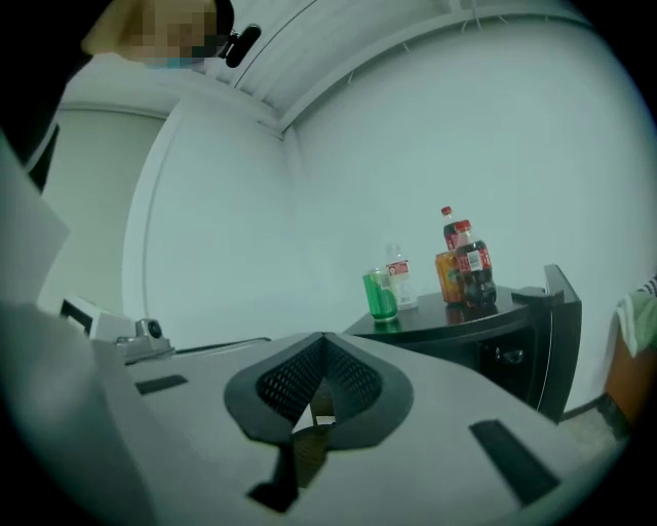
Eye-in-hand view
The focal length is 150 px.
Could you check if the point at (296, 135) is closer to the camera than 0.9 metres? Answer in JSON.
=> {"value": false}
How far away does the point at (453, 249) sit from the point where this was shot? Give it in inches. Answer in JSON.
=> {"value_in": 13.9}
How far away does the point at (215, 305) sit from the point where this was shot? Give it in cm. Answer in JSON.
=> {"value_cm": 62.0}
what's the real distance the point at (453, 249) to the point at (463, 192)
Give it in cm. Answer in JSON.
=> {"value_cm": 49.3}
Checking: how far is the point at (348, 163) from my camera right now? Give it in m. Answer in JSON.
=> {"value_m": 0.961}
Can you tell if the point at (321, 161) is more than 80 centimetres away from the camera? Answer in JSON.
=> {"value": true}
